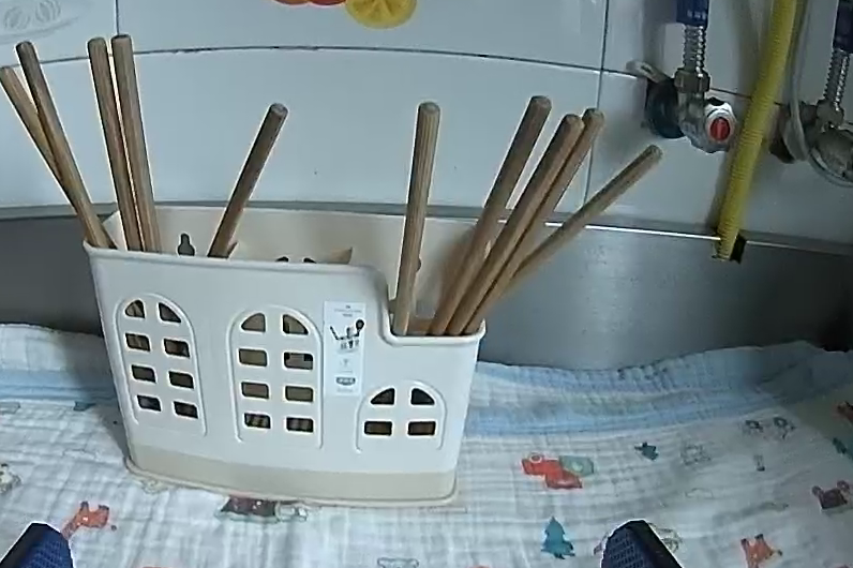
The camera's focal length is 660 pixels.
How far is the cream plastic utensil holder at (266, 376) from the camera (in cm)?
33.6
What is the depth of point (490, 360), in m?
0.482
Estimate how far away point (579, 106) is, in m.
0.416
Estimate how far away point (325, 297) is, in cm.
29.2
